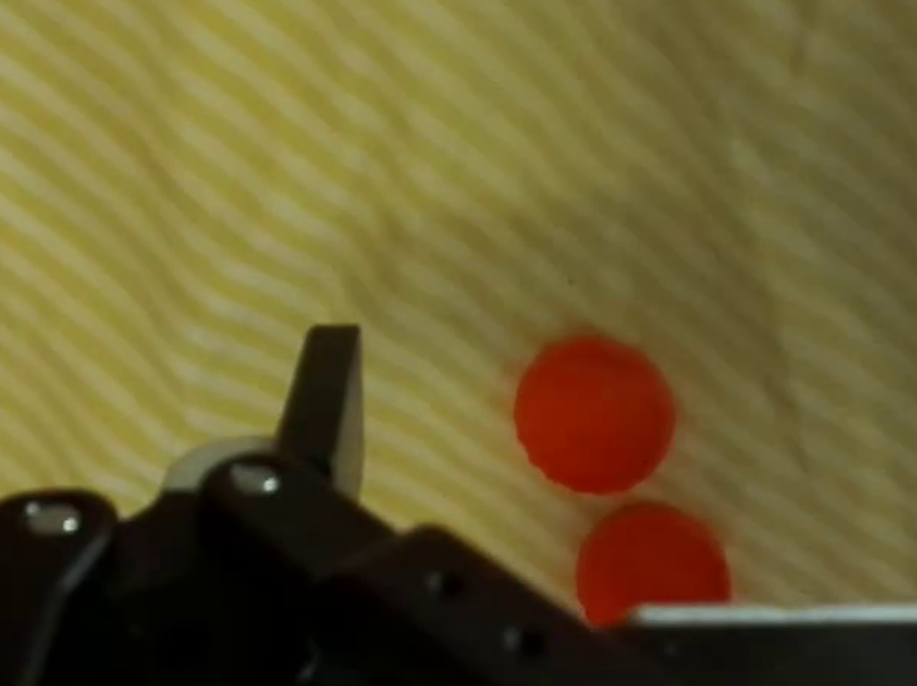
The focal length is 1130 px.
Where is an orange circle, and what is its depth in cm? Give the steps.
Position in the image: (595, 396)
Endpoints: (519, 390), (670, 440)
Span in the image = sqrt((670 - 519)^2 + (440 - 390)^2) = 159 px
Physical span ≈ 3.1 cm
Distance from the camera = focal length * physical span / span in the image = 1130 * 3.1 / 159 = 22.0 cm
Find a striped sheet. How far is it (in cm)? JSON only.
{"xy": [771, 17], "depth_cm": 19.2}
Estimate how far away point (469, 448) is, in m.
0.23
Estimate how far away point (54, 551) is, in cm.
10.2
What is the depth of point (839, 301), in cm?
20.9
